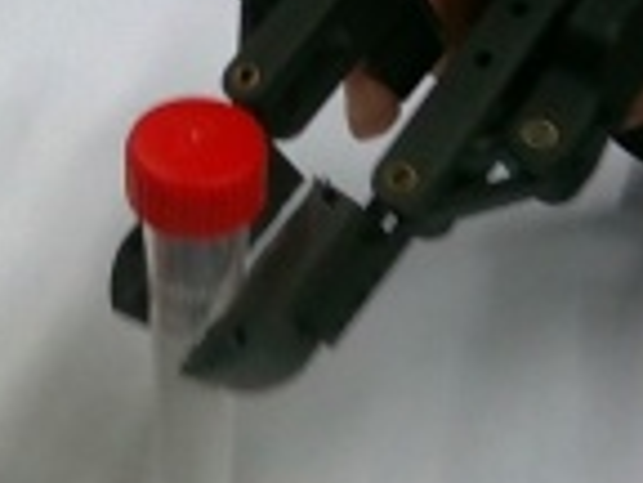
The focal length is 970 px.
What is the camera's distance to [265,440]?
295mm

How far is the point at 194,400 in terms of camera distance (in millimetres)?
181

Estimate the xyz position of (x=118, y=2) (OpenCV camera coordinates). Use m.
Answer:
(-0.094, -0.111, 0.435)

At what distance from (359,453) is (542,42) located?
0.167 metres

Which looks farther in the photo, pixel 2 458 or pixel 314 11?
pixel 2 458

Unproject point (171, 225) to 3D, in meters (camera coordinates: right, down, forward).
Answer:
(-0.023, -0.002, 0.144)

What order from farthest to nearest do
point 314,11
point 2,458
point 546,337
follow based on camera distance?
point 546,337
point 2,458
point 314,11

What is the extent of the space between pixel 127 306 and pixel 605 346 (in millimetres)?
208

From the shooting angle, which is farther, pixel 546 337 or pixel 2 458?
pixel 546 337

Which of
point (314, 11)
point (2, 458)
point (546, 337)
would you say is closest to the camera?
point (314, 11)

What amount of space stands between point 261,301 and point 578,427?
0.184 m

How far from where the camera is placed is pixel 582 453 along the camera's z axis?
308 millimetres

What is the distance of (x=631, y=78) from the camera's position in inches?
6.25

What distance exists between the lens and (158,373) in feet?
0.590

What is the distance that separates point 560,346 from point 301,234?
196mm

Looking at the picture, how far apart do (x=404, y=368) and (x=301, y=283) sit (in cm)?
16.7

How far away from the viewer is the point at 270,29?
0.584 ft

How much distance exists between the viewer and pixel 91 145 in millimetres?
369

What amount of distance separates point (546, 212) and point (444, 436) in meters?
0.112

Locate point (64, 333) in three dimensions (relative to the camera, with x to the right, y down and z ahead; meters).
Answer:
(-0.083, 0.030, 0.309)

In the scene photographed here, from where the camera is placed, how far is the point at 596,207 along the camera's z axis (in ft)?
1.261

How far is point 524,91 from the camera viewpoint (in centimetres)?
16.5
